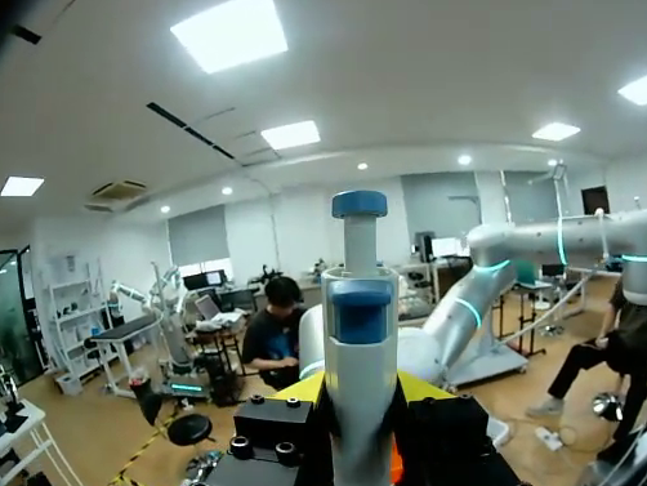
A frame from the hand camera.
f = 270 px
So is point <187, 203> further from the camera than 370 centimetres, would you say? yes
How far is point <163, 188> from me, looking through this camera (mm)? 3784 millimetres
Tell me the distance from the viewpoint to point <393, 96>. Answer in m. 2.335 metres
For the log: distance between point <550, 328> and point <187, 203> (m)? 6.112 metres
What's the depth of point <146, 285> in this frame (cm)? 477.8 centimetres
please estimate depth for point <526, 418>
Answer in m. 1.166 metres
